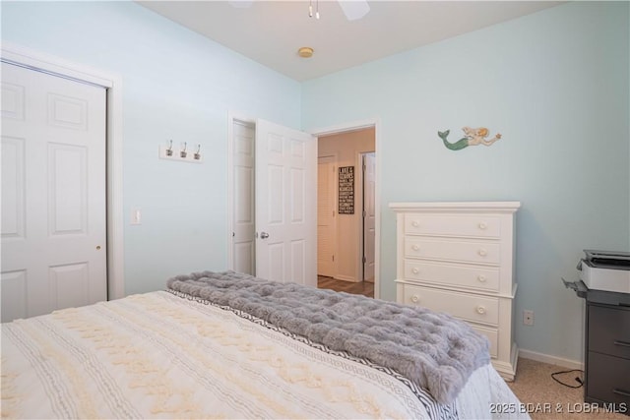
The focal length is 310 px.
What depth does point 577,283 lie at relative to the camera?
1.93 meters

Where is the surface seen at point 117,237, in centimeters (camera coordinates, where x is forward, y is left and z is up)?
(219, 137, -19)

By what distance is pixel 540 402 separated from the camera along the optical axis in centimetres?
188

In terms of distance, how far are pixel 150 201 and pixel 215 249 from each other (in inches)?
28.0

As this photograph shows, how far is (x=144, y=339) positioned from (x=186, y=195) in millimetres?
1705

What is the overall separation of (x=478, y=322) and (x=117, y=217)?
2.64m

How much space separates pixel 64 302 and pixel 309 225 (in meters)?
2.29

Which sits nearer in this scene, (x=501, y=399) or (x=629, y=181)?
(x=501, y=399)

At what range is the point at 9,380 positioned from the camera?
2.74 feet

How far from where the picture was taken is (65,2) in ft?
6.43

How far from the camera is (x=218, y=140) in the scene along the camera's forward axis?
112 inches

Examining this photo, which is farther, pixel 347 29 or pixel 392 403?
pixel 347 29

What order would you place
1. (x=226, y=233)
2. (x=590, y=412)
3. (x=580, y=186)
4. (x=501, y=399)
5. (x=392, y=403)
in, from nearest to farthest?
(x=392, y=403) → (x=501, y=399) → (x=590, y=412) → (x=580, y=186) → (x=226, y=233)

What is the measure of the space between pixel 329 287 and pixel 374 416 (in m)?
3.94

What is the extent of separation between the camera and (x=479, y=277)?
2232 millimetres

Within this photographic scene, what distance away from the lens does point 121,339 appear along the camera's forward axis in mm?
1077

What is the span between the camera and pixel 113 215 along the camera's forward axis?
217 centimetres

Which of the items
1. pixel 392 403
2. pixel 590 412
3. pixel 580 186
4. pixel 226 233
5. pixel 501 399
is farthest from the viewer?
pixel 226 233

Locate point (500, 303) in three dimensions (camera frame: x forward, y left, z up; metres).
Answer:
(2.17, -1.28, -0.64)

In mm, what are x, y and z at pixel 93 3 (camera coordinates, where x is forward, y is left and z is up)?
(2074, 1462, 1361)

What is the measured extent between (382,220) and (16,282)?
9.10ft

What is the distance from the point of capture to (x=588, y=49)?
7.26ft

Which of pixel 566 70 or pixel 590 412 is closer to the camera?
pixel 590 412
